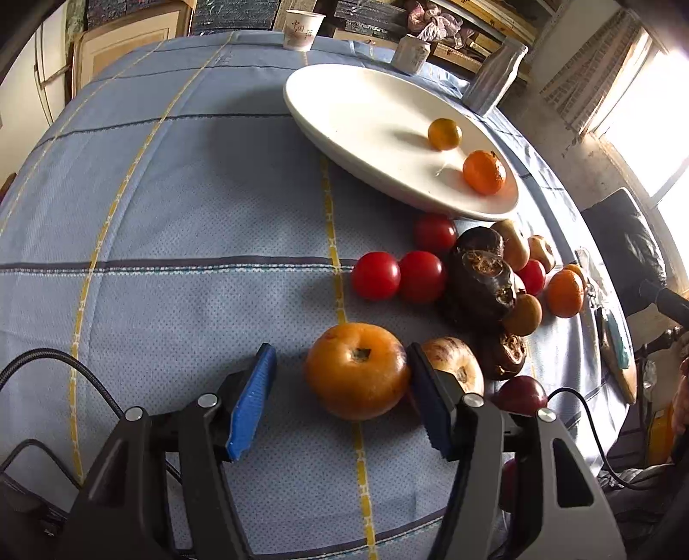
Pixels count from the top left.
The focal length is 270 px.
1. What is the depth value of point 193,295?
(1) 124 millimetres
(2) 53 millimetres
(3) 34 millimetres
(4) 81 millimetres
(1)
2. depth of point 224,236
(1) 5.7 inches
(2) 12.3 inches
(1)
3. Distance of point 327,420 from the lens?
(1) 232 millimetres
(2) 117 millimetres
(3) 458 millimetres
(2)
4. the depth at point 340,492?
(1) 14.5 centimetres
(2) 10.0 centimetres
(2)
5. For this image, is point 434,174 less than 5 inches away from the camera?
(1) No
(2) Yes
(1)
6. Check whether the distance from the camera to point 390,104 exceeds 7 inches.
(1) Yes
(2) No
(1)
